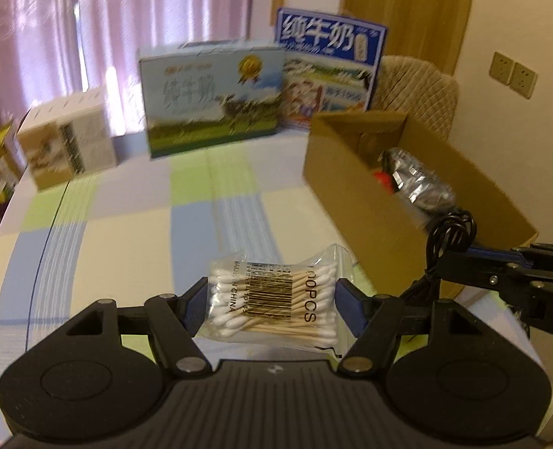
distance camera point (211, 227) Somewhere near 40.7cm.
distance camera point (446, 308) Somewhere near 8.4cm.
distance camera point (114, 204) Somewhere near 41.6cm.
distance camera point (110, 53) Somewhere near 101.4cm.
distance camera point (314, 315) Somewhere near 13.8cm.
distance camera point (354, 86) Somewhere near 53.7cm.
